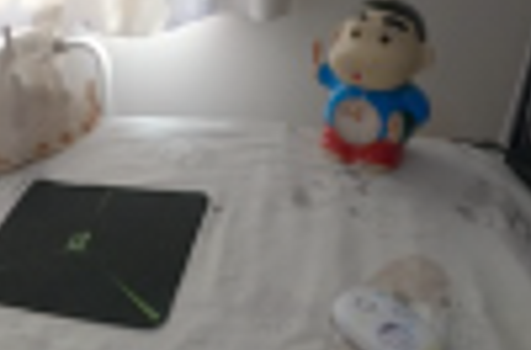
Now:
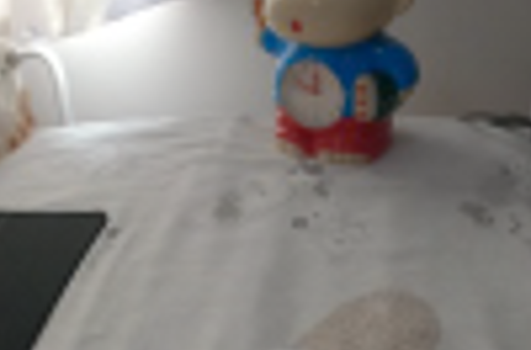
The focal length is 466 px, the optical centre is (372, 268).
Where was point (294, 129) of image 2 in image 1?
[337, 142]
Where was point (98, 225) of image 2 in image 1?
[202, 202]
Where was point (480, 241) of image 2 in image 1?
[468, 230]
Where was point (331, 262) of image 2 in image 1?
[378, 238]
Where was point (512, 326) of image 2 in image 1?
[489, 281]
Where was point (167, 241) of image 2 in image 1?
[263, 217]
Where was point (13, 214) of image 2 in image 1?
[116, 189]
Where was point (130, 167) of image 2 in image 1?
[211, 159]
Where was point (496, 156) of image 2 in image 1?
[476, 171]
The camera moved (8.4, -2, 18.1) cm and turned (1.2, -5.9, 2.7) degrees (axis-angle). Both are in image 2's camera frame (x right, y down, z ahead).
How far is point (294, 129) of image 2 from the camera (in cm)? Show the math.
In image 1: (337, 142)
Lens distortion: too large to triangulate
Depth ≈ 42.5 cm
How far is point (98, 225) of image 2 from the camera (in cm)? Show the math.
In image 1: (202, 202)
Lens distortion: too large to triangulate
Depth ≈ 33.2 cm
